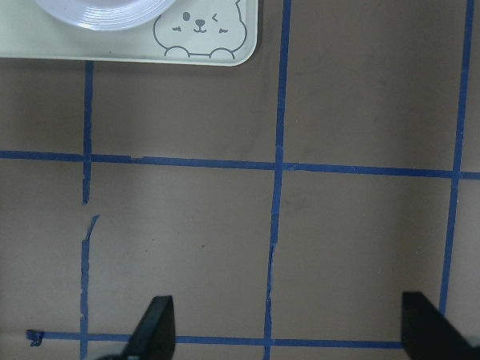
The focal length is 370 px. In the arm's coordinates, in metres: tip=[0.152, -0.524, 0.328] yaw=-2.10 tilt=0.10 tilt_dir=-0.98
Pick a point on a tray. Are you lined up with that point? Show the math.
Tray: pixel (209, 27)
Going straight down, the gripper lands at: (257, 205)
Gap right in the picture: about -0.056 m
Gap up in the picture: about 0.228 m
Picture right, in the arm's axes = (cos(yaw), sin(yaw)) = (cos(-2.10), sin(-2.10)) = (-0.505, -0.863)
Picture up, in the arm's axes = (-sin(yaw), cos(yaw)) = (0.863, -0.505)
Move = gap right * picture right + gap up * picture up = -0.056 * (-0.505, -0.863) + 0.228 * (0.863, -0.505) = (0.225, -0.067) m
Target = tip + move = (0.152, -0.524) + (0.225, -0.067) = (0.377, -0.591) m
Distance to move = sqrt(0.225^2 + (-0.067)^2) = 0.235 m
Lined up (within 0.02 m)? 0.235 >= 0.02, so no
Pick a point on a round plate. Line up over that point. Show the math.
Round plate: pixel (94, 2)
Going straight down, the gripper lands at: (257, 205)
Gap right in the picture: about -0.196 m
Gap up in the picture: about 0.258 m
Picture right, in the arm's axes = (cos(yaw), sin(yaw)) = (cos(-2.10), sin(-2.10)) = (-0.505, -0.863)
Picture up, in the arm's axes = (-sin(yaw), cos(yaw)) = (0.863, -0.505)
Move = gap right * picture right + gap up * picture up = -0.196 * (-0.505, -0.863) + 0.258 * (0.863, -0.505) = (0.322, 0.039) m
Target = tip + move = (0.152, -0.524) + (0.322, 0.039) = (0.474, -0.485) m
Distance to move = sqrt(0.322^2 + 0.039^2) = 0.324 m
Lined up before moving (within 0.02 m)? 0.324 >= 0.02, so no
